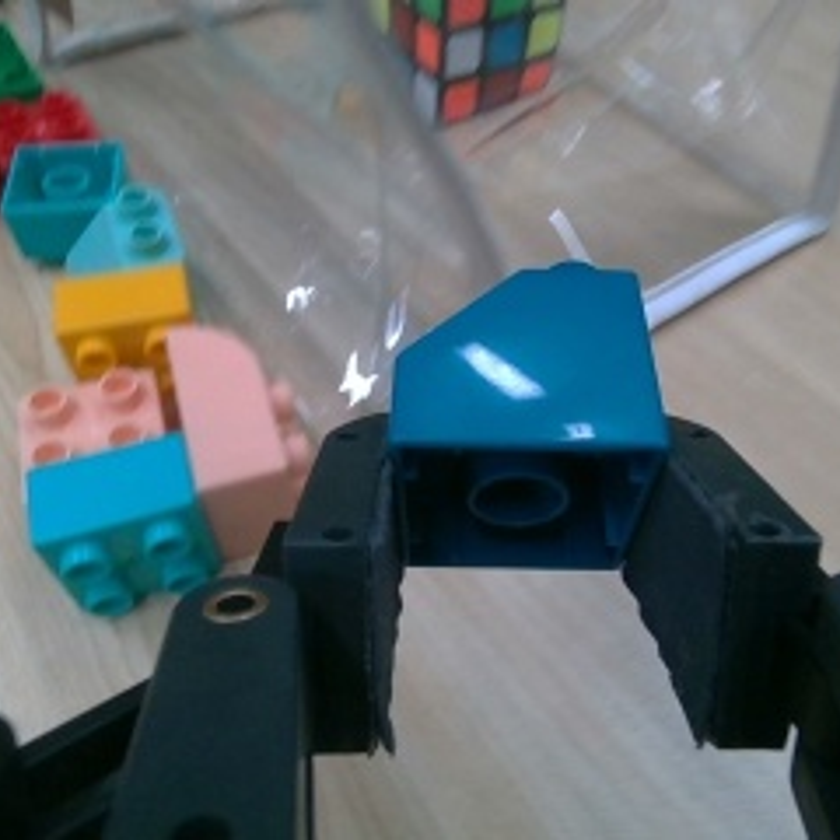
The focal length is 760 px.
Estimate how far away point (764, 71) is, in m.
0.34
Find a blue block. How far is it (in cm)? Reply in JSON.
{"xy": [120, 533], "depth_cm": 15.2}
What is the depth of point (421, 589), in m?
0.18
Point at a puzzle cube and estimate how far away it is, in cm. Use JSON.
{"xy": [481, 43], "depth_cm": 27.6}
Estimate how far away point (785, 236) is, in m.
0.26
